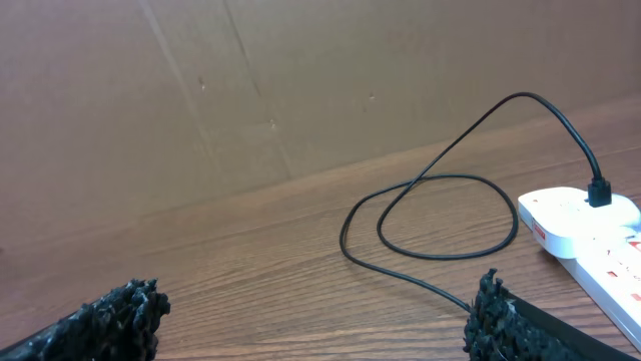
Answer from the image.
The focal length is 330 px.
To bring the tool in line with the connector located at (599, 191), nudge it right.
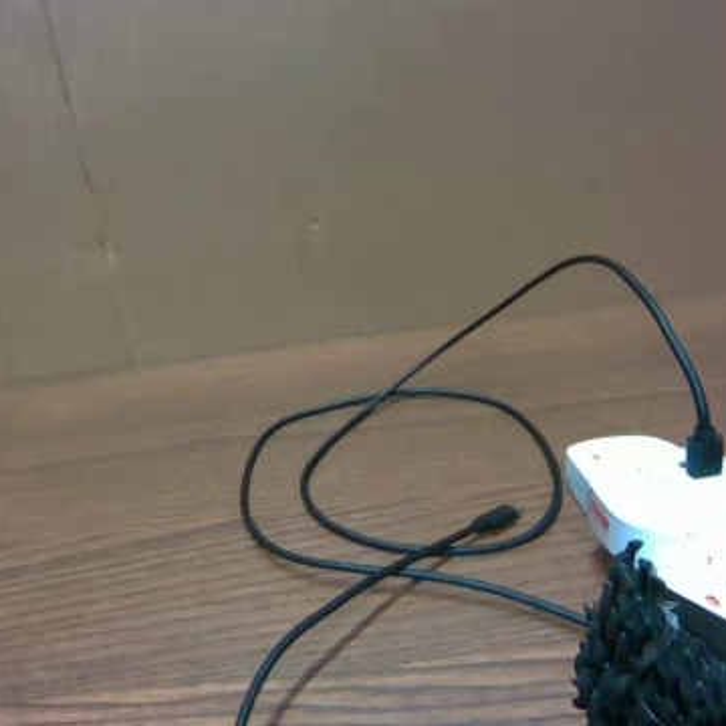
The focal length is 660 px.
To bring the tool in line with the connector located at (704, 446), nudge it right.
